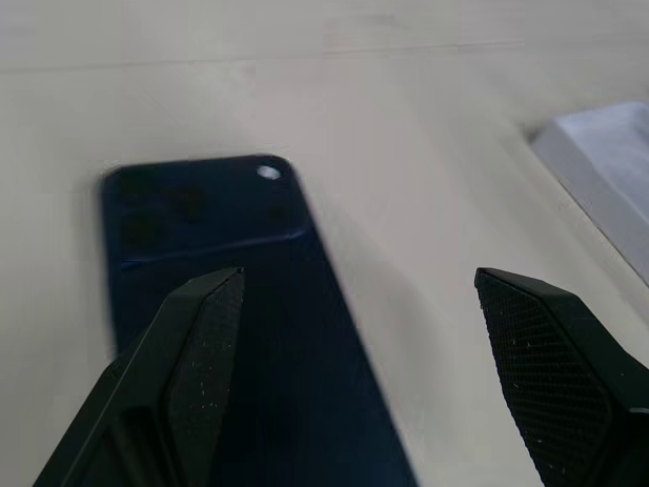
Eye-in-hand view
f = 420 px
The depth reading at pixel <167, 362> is 0.061m.
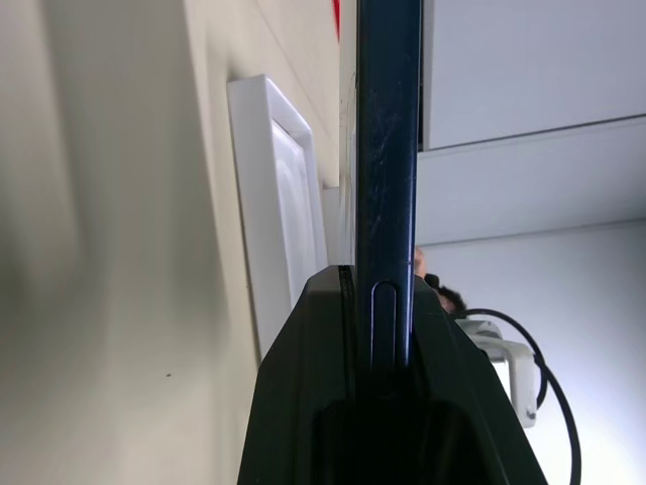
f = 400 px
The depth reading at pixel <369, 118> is 0.061m.
